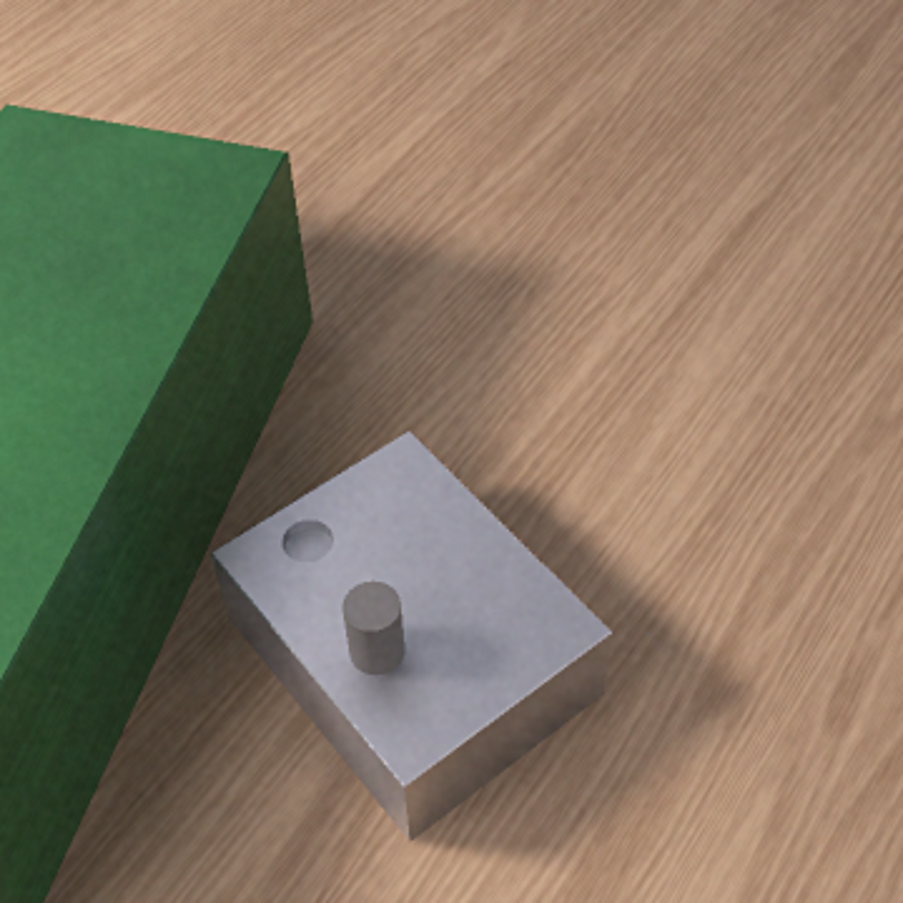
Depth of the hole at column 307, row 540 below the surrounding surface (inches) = 0.2 inches
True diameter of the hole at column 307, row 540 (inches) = 0.6 inches
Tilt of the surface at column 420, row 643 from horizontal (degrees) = 0 deg
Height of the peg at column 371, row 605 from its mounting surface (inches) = 0.9 inches
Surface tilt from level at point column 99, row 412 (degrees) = 0 deg
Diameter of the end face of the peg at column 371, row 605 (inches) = 0.6 inches
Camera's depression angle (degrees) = 52 deg
